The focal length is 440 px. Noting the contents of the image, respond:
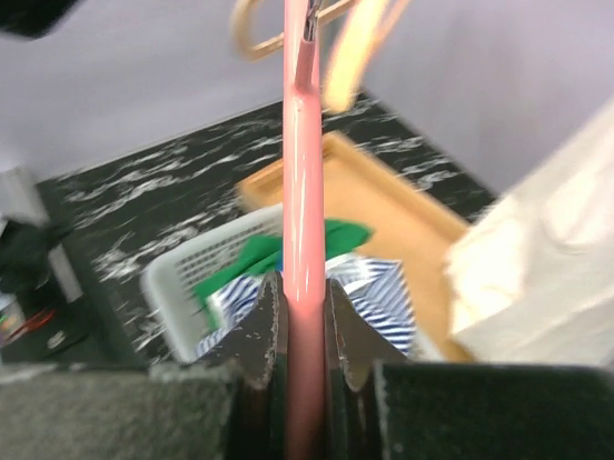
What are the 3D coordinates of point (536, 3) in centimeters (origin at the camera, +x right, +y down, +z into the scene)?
(34.4, -33.9, 63.8)

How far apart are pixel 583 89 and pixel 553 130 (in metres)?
0.08

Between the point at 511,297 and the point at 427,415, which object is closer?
the point at 427,415

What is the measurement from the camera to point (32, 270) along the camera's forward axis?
0.55 meters

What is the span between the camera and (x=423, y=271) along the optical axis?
725 millimetres

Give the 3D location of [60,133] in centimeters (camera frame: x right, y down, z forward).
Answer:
(-46.7, -18.2, 82.6)

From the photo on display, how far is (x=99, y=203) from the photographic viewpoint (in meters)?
0.78

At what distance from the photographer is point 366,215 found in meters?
0.80

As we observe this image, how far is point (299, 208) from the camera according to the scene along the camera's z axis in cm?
12.0

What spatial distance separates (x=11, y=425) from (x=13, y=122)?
906 mm

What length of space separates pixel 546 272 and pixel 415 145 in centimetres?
55.6

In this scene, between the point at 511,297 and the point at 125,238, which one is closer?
the point at 511,297

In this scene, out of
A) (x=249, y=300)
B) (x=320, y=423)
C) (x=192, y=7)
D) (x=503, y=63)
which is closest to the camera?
(x=320, y=423)

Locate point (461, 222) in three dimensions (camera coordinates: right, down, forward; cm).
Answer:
(26.5, -1.3, 74.3)

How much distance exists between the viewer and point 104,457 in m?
0.03

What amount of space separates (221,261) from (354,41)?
1.289ft

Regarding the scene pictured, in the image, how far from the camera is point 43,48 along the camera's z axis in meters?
0.71

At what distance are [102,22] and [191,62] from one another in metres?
0.19

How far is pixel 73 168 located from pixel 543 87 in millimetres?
873

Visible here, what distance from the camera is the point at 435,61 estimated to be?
840 mm

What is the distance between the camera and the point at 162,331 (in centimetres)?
63.8

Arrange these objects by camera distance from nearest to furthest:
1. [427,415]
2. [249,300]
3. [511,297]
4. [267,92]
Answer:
[427,415], [249,300], [511,297], [267,92]

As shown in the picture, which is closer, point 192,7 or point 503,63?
point 503,63
